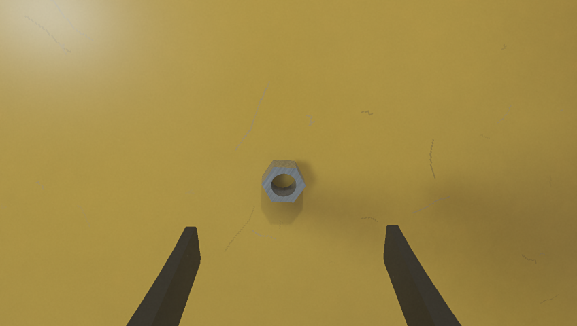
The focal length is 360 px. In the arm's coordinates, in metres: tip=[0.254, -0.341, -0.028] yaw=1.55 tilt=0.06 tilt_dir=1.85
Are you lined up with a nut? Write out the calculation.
Nut: pixel (283, 191)
Going straight down, the gripper lands at: (285, 185)
Error right in the picture: about -0.002 m
Error up in the picture: about -0.001 m
Picture right, in the arm's axes = (cos(yaw), sin(yaw)) = (cos(1.55), sin(1.55)) = (0.021, 1.000)
Picture up, in the arm's axes = (-sin(yaw), cos(yaw)) = (-1.000, 0.021)
Move = error right * picture right + error up * picture up = -0.002 * (0.021, 1.000) + (-0.001) * (-1.000, 0.021) = (0.001, -0.002) m
New position = tip + move = (0.254, -0.341) + (0.001, -0.002) = (0.255, -0.343) m
Distance to move = sqrt(0.001^2 + (-0.002)^2) = 0.002 m
Lined up (within 0.02 m)? 0.002 < 0.02, so yes
